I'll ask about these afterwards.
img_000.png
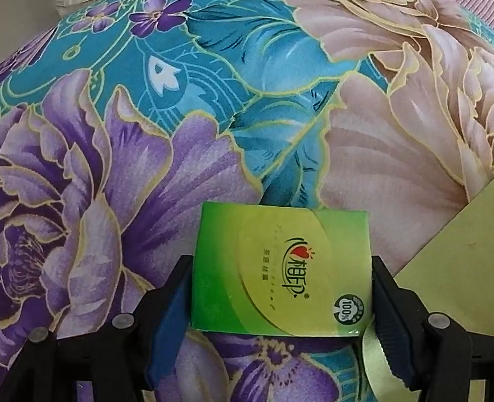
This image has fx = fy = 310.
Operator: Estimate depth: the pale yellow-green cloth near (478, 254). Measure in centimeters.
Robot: The z-distance from the camera to the pale yellow-green cloth near (478, 254) is 12.2 centimeters.
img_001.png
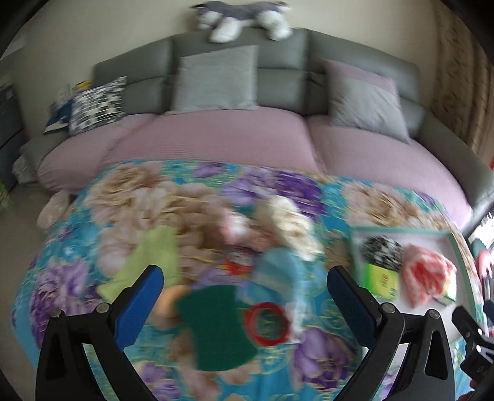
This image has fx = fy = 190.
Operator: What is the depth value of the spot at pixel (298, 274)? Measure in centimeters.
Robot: The range from the camera to the spot at pixel (298, 274) is 19.0 centimeters.
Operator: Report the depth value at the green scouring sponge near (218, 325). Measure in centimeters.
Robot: From where the picture was taken, the green scouring sponge near (218, 325) is about 17.2 centimeters away.
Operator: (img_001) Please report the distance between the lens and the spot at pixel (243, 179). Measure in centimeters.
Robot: The spot at pixel (243, 179) has a depth from the camera of 41.3 centimeters.
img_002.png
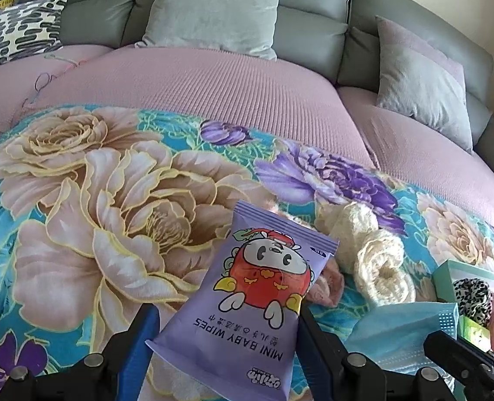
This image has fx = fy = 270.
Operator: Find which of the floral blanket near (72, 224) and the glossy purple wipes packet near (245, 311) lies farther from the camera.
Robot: Of the floral blanket near (72, 224) and the glossy purple wipes packet near (245, 311), the one sitting further away is the floral blanket.
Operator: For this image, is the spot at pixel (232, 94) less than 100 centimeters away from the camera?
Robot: Yes
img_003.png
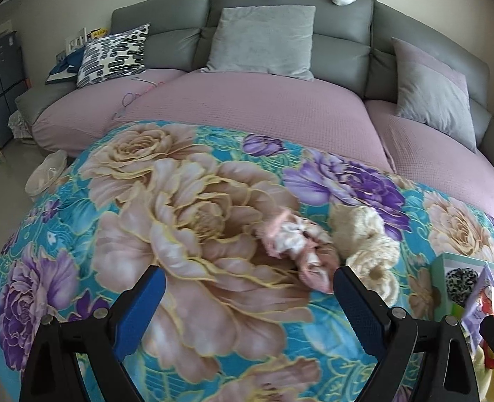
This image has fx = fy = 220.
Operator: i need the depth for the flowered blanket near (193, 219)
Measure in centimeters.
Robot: The camera is separated from the flowered blanket near (193, 219) by 24.9 centimeters.
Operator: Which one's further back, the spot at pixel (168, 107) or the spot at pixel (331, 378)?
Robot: Of the spot at pixel (168, 107) and the spot at pixel (331, 378), the one sitting further away is the spot at pixel (168, 107).
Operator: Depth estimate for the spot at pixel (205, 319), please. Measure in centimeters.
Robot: Seen from the camera, the spot at pixel (205, 319) lies at a depth of 17.8 centimeters.
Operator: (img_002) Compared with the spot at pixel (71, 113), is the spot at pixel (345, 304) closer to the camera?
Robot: Yes
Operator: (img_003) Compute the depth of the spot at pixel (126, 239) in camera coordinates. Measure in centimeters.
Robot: The spot at pixel (126, 239) lies at roughly 22.4 centimeters from the camera.
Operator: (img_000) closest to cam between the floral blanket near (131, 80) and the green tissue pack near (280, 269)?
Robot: Of the green tissue pack near (280, 269) and the floral blanket near (131, 80), the one nearer the lens is the green tissue pack.
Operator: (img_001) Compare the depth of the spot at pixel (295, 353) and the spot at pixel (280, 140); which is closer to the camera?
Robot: Between the spot at pixel (295, 353) and the spot at pixel (280, 140), the one that comes first in depth is the spot at pixel (295, 353).
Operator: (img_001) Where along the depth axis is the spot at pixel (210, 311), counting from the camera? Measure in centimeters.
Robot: From the lens, the spot at pixel (210, 311) is about 17.9 centimeters away.
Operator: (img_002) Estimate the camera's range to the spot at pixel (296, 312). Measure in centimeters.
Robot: The range from the camera to the spot at pixel (296, 312) is 10.5 centimeters.
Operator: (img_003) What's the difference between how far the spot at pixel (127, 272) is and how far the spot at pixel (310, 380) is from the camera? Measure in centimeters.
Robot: Relative to the camera, the spot at pixel (127, 272) is deeper than the spot at pixel (310, 380) by 6.3 centimeters.
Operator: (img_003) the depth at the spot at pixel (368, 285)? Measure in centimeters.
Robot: Relative to the camera, the spot at pixel (368, 285) sits at a depth of 17.3 centimeters.
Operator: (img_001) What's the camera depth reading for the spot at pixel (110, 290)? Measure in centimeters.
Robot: Relative to the camera, the spot at pixel (110, 290) sits at a depth of 21.3 centimeters.
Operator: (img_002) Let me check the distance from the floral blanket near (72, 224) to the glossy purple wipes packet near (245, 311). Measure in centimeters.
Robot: The estimated distance from the glossy purple wipes packet near (245, 311) to the floral blanket near (72, 224) is 18.6 centimeters.
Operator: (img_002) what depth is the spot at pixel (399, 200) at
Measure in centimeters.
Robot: The estimated depth of the spot at pixel (399, 200) from the camera is 34.3 centimeters.
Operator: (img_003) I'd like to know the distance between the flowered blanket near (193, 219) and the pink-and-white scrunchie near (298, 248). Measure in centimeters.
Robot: The straight-line distance between the flowered blanket near (193, 219) and the pink-and-white scrunchie near (298, 248) is 12.6 centimeters.
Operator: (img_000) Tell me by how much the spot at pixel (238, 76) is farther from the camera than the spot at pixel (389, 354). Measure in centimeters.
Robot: Relative to the camera, the spot at pixel (238, 76) is deeper than the spot at pixel (389, 354) by 7.5 centimeters.
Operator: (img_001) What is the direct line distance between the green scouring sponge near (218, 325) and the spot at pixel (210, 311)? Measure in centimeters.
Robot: The distance separating the green scouring sponge near (218, 325) and the spot at pixel (210, 311) is roughly 1.7 centimeters.
